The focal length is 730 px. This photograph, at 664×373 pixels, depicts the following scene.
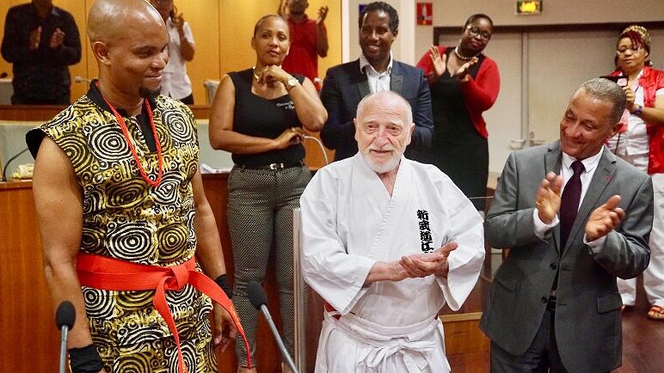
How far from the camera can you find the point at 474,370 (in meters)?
3.28

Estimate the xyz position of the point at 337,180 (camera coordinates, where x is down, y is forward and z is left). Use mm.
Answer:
(-17, 2269, -17)

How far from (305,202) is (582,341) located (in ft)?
3.09

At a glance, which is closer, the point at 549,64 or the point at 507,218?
the point at 507,218

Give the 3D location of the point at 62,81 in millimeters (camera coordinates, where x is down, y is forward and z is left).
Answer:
(-748, 5227, 1915)

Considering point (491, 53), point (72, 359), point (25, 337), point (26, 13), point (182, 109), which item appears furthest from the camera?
point (491, 53)

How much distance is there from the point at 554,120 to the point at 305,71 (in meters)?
3.74

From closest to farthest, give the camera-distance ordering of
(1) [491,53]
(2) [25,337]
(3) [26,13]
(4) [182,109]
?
(4) [182,109] < (2) [25,337] < (3) [26,13] < (1) [491,53]

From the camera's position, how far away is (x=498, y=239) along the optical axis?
7.50 ft

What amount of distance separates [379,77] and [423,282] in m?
1.42

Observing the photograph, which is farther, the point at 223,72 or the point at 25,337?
the point at 223,72

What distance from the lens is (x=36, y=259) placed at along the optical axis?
9.85 feet

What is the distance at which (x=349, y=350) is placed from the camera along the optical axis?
7.13 feet

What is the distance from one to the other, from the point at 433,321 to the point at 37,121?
3.48 m

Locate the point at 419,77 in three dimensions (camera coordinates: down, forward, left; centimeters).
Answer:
(-50, 337, -40)

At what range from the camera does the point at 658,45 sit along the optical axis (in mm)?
7338

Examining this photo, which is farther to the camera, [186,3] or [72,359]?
[186,3]

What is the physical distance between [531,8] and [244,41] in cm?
323

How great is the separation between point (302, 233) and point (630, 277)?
1.00 meters

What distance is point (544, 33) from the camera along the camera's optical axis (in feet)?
24.6

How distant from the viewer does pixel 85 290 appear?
1.74 m

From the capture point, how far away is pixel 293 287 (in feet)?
9.51

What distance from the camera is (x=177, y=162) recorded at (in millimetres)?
1838
